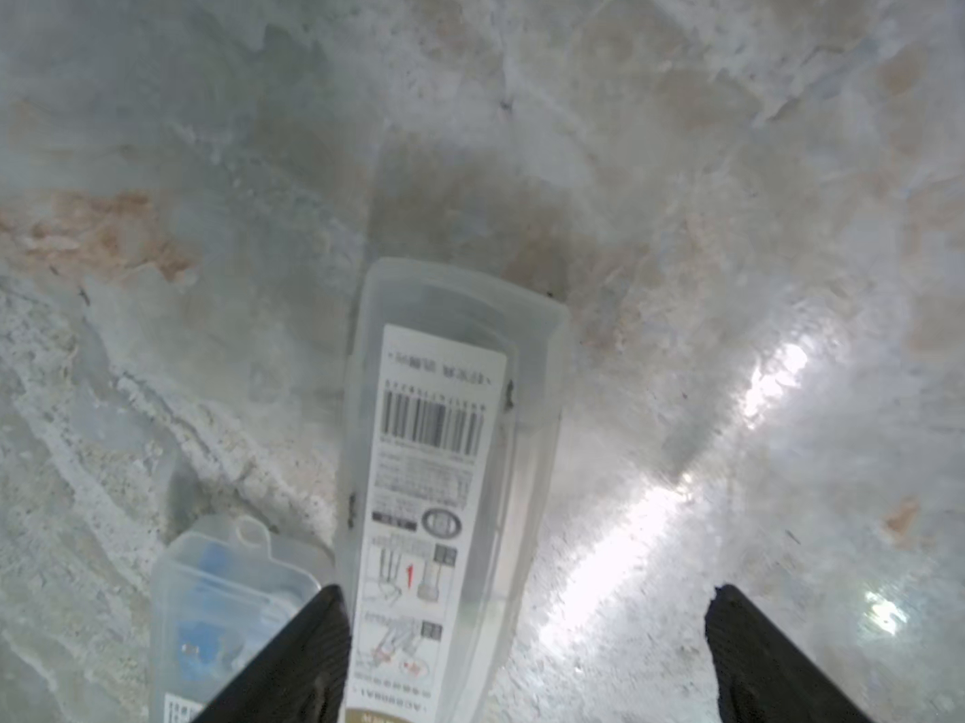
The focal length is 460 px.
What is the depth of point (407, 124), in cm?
9.9
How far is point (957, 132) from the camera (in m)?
0.091
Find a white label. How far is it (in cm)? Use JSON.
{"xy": [442, 377], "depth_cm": 9.3}
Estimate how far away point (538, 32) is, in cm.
9.1
